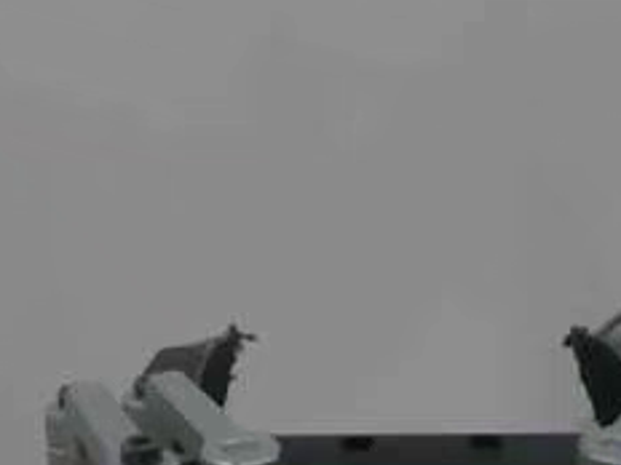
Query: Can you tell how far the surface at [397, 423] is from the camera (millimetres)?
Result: 718 millimetres
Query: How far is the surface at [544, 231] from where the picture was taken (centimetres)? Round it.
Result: 70 centimetres
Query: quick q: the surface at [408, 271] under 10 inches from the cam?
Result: Nope
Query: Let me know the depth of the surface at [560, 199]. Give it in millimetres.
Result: 699 millimetres
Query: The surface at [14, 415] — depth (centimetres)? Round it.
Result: 71 centimetres
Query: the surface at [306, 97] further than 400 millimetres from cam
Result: Yep
